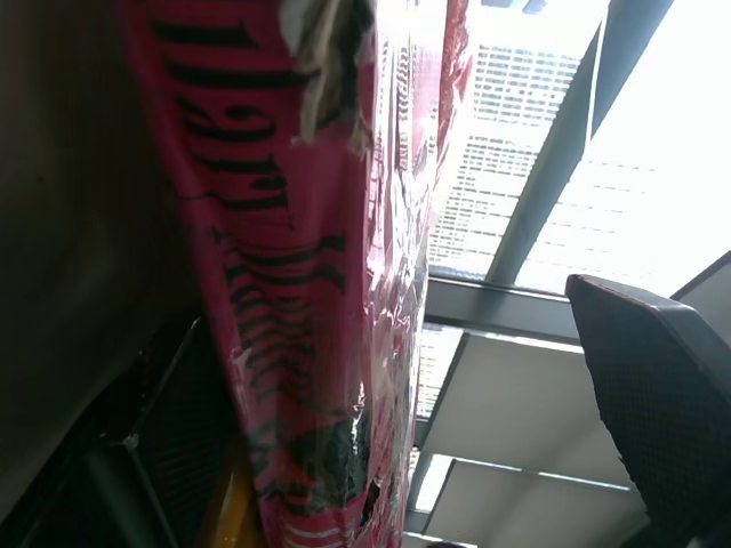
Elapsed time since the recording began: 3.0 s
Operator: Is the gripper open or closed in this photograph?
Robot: It cannot be determined clearly.
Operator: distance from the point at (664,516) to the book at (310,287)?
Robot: about 0.066 metres
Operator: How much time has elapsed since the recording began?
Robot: 3.0 s
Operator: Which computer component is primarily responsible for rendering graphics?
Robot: The graphics processing unit.
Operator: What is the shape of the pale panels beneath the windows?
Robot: They are rectangular.
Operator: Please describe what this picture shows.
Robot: The picture shows a close view of a worn pink item with dark lettering and a shiny transparent covering, with bright windows and pale panels in the background.
